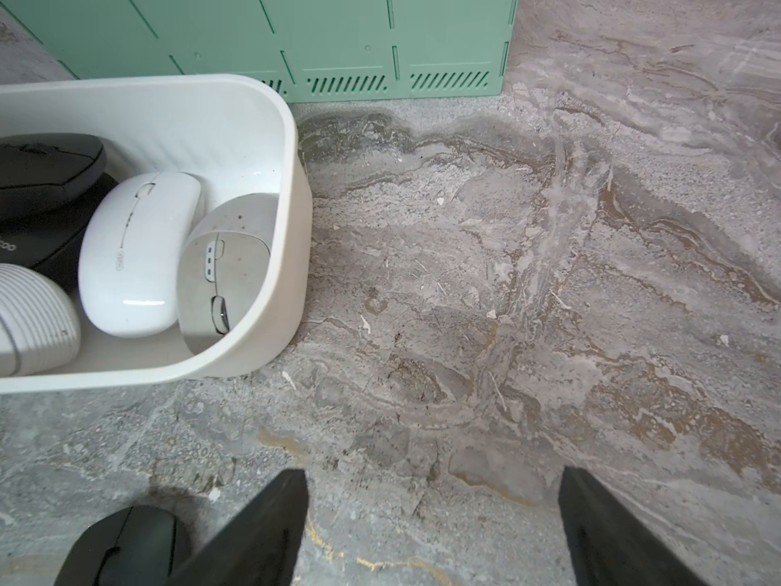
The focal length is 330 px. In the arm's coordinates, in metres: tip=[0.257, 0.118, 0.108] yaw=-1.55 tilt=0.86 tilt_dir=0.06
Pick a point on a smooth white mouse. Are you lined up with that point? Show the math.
Smooth white mouse: at (144, 219)
Where the gripper would land if lowered vertically: (452, 467)
Error right in the image ~ -0.191 m
Error up in the image ~ 0.129 m
Image right, in the arm's axes = (cos(yaw), sin(yaw)) = (cos(-1.55), sin(-1.55)) = (0.021, -1.000)
Image up, in the arm's axes = (-sin(yaw), cos(yaw)) = (1.000, 0.021)
Move = error right * image right + error up * image up = -0.191 * (0.021, -1.000) + 0.129 * (1.000, 0.021) = (0.125, 0.194) m
New position = tip + move = (0.257, 0.118) + (0.125, 0.194) = (0.382, 0.312) m
Length of the move = sqrt(0.125**2 + 0.194**2) = 0.231 m
Lined up (within 0.02 m)? 0.231 >= 0.02, so no
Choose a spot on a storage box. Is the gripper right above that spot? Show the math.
Storage box: at (327, 51)
Where the gripper would land if lowered vertically: (452, 467)
Error right in the image ~ -0.089 m
Error up in the image ~ 0.253 m
Image right, in the arm's axes = (cos(yaw), sin(yaw)) = (cos(-1.55), sin(-1.55)) = (0.021, -1.000)
Image up, in the arm's axes = (-sin(yaw), cos(yaw)) = (1.000, 0.021)
Move = error right * image right + error up * image up = -0.089 * (0.021, -1.000) + 0.253 * (1.000, 0.021) = (0.251, 0.094) m
New position = tip + move = (0.257, 0.118) + (0.251, 0.094) = (0.508, 0.212) m
Length of the move = sqrt(0.251**2 + 0.094**2) = 0.268 m
Lined up (within 0.02 m)? 0.268 >= 0.02, so no
